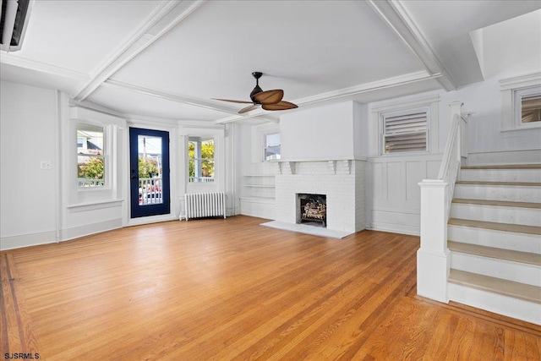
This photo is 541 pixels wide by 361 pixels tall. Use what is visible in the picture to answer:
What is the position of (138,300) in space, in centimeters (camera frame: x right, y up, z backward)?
(-121, -110, -246)

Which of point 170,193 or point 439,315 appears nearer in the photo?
point 439,315

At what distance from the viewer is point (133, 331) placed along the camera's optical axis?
6.48ft

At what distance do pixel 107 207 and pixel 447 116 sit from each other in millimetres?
6623

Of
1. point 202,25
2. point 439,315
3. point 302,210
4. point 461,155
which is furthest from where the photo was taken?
point 302,210

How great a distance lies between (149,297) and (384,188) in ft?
14.5

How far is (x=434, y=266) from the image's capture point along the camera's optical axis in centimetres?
243

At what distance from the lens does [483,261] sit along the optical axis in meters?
2.43

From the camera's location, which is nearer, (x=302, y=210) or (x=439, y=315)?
(x=439, y=315)

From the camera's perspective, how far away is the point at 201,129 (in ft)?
23.3

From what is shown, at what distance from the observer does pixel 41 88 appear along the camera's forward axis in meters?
4.41

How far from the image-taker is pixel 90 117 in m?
5.08

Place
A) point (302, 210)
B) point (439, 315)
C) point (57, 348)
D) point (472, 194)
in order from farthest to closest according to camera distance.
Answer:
1. point (302, 210)
2. point (472, 194)
3. point (439, 315)
4. point (57, 348)

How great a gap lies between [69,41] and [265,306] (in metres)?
3.45

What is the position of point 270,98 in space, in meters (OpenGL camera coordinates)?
(-0.01, 1.09, -3.58)

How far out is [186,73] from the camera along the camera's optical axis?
153 inches

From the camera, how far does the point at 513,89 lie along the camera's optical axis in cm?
401

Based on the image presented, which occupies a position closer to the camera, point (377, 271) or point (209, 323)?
point (209, 323)

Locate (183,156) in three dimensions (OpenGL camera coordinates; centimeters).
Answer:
(-225, 61, -698)

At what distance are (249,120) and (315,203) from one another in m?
2.77

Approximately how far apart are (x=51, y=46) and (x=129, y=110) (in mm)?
2848

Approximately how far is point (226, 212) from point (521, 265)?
613cm

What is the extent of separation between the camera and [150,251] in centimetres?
404
